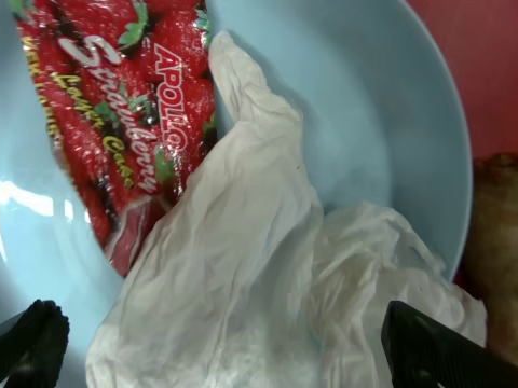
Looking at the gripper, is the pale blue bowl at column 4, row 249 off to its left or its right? Looks like left.
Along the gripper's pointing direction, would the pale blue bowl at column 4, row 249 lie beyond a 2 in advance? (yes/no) no
